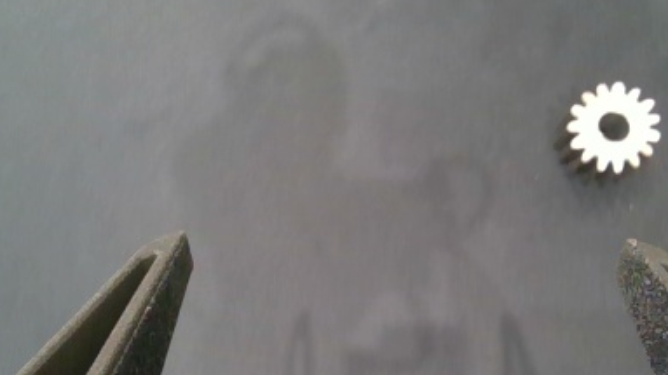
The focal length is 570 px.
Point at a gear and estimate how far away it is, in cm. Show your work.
Position in the image: (614, 133)
Endpoints: (609, 88), (618, 173)
Size in pixels = √((618 − 609)² + (173 − 88)²) = 85 px
Real size ≈ 4.1 cm
Depth = focal length × real size ÷ size in pixels = 570 × 4.1 ÷ 85 = 27.5 cm
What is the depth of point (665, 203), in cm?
28.7
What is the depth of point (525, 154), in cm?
29.3
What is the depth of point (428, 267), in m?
0.292
